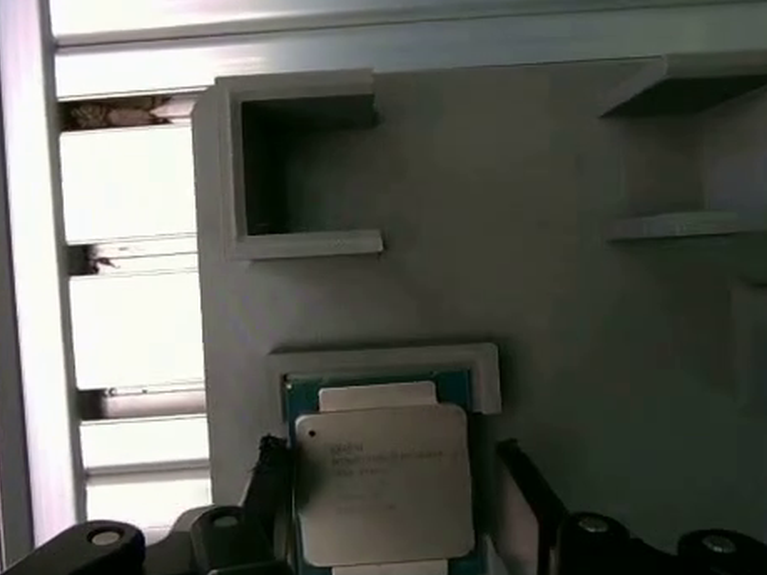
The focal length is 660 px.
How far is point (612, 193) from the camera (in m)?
0.172
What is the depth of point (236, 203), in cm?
13.2
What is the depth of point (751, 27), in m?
0.179
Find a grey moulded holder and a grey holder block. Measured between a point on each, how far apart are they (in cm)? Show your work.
Grey moulded holder: pixel (268, 111), depth ≈ 14.5 cm
Grey holder block: pixel (721, 134), depth ≈ 16.3 cm
Gap in the image plane ≈ 10.9 cm
Depth gap = 16.3 − 14.5 = 1.8 cm
Total distance = √(gap in the image plane² + depth gap²) = √(10.9² + 1.8²) = 11.0 cm
